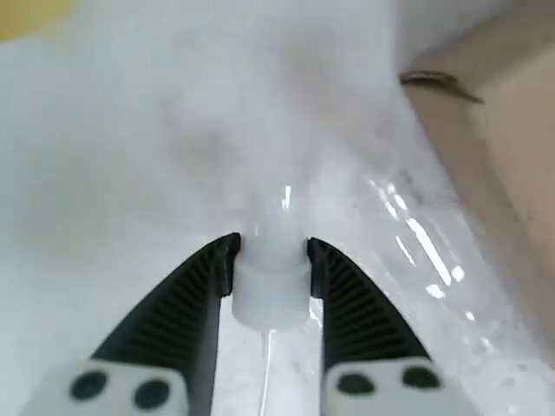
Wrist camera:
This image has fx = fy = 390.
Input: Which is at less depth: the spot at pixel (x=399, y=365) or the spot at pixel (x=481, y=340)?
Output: spot at pixel (x=399, y=365)
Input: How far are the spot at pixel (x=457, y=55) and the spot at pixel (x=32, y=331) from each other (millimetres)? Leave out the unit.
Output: 192
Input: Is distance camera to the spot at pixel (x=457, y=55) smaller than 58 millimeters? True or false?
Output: false
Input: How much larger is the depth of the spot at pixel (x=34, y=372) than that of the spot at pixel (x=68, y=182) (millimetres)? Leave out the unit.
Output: 31
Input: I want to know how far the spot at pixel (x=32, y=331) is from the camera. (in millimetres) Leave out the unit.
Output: 165
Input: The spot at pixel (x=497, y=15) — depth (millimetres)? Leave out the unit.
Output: 125
